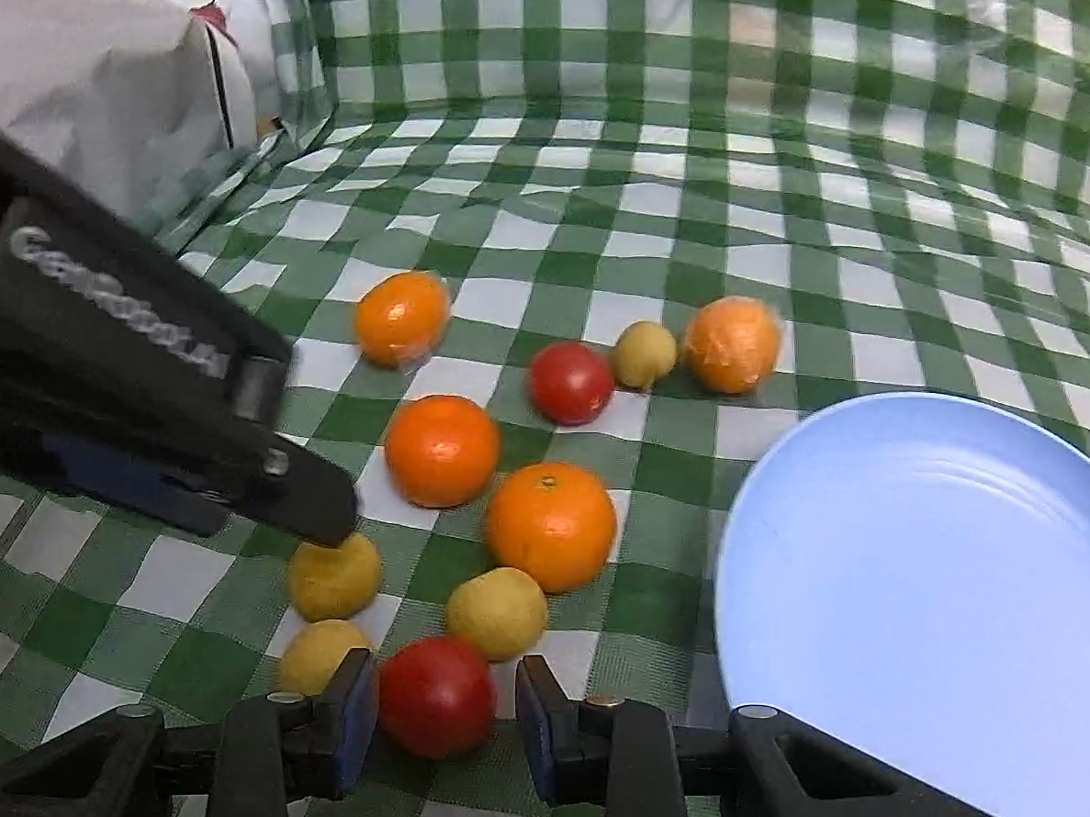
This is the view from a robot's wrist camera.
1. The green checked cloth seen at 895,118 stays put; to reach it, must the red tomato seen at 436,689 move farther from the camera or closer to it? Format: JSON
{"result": "farther"}
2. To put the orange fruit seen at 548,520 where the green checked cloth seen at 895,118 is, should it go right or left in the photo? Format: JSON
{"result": "right"}
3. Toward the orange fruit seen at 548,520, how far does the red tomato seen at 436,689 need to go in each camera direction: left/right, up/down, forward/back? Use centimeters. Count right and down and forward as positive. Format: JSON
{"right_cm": 3.1, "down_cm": -3.9, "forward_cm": 3.7}
